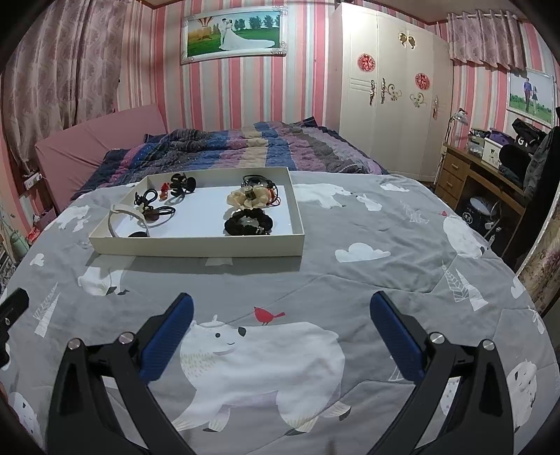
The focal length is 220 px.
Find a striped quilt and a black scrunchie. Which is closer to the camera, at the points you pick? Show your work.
Striped quilt: at (304, 146), depth ≈ 152.6 cm
Black scrunchie: at (234, 228), depth ≈ 30.4 cm
Depths: 30.4 < 152.6
Answer: black scrunchie
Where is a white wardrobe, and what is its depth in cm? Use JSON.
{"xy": [389, 87], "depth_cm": 176.9}
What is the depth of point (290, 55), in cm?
204.0
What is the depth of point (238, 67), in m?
2.09
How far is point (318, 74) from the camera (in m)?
2.19
